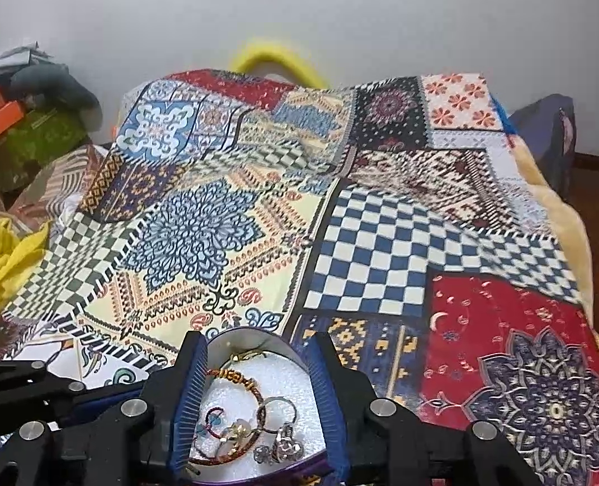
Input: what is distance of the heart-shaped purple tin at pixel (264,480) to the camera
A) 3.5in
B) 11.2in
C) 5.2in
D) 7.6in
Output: C)
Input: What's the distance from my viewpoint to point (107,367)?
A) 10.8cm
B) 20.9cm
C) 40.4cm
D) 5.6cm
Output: B)
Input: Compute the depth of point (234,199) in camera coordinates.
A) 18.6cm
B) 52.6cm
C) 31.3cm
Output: C)
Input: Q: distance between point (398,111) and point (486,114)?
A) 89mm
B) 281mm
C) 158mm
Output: C)
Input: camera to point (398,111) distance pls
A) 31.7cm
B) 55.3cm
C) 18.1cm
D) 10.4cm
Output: B)
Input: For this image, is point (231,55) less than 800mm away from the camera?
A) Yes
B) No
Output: B)
